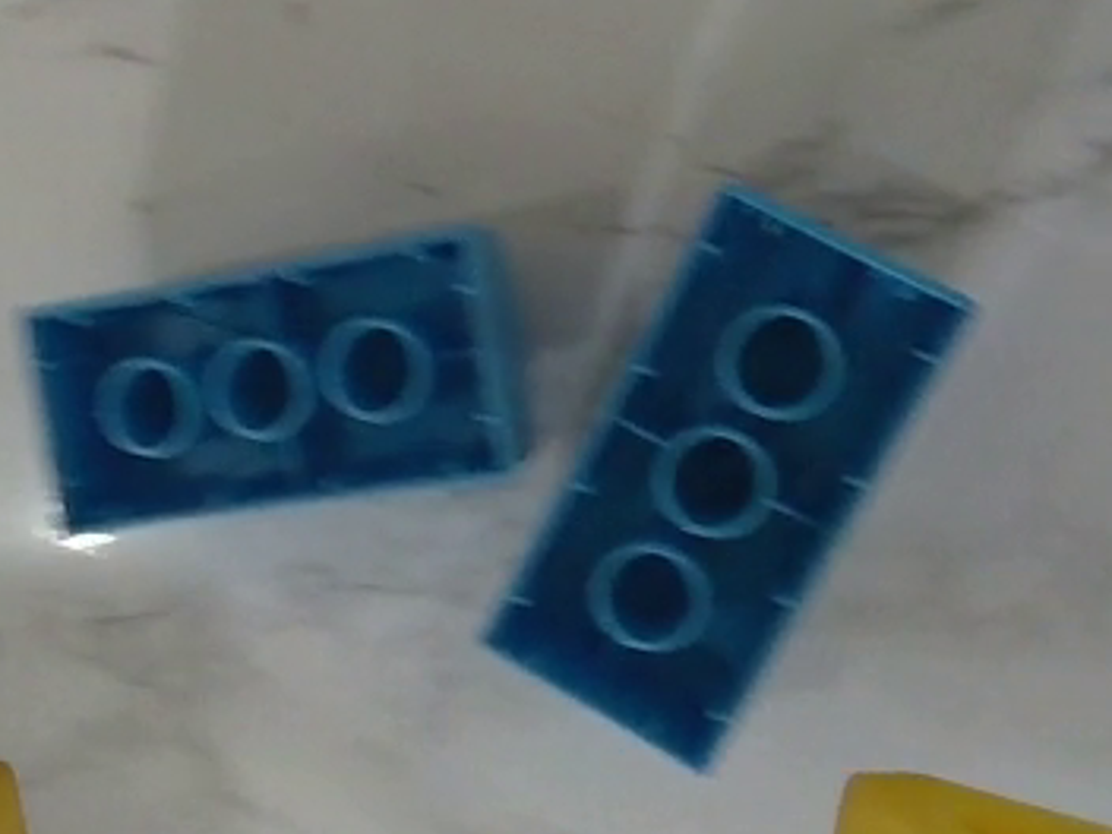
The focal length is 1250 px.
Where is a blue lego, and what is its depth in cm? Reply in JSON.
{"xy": [791, 352], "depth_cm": 14.7}
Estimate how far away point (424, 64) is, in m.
0.175
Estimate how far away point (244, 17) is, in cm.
18.1
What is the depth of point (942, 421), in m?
0.159
